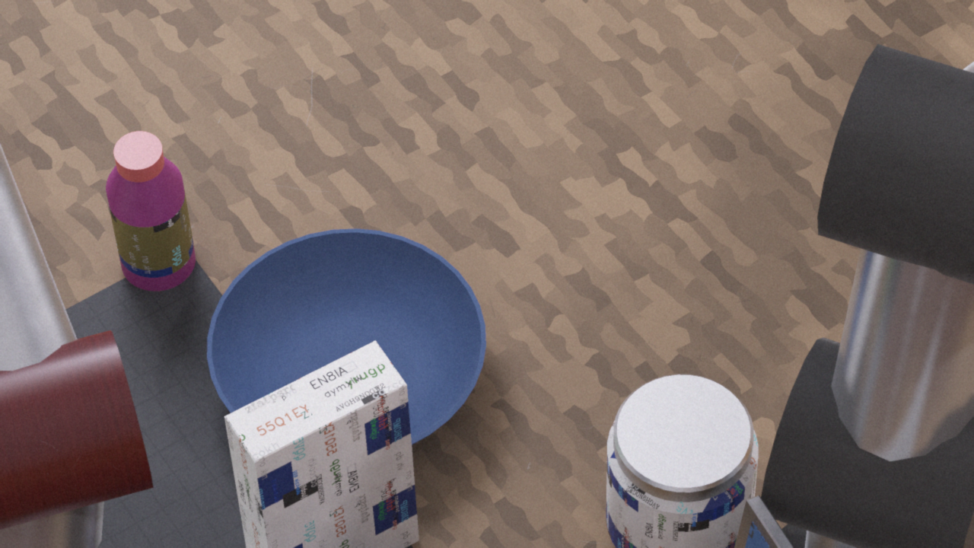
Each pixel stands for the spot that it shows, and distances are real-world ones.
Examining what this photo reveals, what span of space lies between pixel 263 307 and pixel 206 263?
67 mm

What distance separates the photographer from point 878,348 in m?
1.64

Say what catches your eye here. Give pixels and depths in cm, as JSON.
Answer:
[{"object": "bowl", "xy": [345, 312], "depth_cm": 201.6}, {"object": "bottle", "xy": [149, 215], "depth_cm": 196.8}]

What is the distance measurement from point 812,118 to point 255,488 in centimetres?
52.4

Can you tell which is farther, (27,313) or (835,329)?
(835,329)

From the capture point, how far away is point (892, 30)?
214.7cm

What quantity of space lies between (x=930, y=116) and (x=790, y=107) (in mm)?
547

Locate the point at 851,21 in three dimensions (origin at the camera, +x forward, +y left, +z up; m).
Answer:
(2.152, -0.248, 0.172)

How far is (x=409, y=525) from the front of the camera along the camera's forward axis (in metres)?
1.90

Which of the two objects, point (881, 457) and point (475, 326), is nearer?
point (881, 457)

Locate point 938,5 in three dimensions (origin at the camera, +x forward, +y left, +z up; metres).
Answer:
(2.159, -0.309, 0.183)

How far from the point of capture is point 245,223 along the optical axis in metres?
2.06

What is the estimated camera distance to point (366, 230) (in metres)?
2.01

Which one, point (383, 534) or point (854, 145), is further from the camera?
point (383, 534)

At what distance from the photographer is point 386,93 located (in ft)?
6.97

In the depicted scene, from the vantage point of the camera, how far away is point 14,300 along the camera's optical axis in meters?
1.55

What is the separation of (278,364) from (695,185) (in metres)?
0.30

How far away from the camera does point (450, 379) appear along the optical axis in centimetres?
197.1
